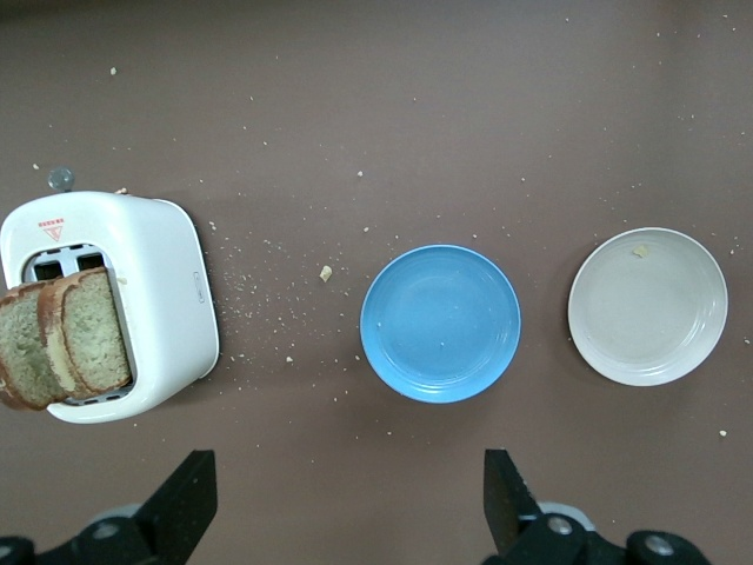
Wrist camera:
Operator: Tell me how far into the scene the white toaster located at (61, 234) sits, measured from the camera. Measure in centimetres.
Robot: 42 centimetres
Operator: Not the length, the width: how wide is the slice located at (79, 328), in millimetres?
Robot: 67 millimetres
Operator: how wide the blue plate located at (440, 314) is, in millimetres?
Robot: 197 millimetres
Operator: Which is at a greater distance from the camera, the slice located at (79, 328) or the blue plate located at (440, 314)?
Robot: The blue plate
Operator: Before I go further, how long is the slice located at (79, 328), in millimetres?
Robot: 102 millimetres
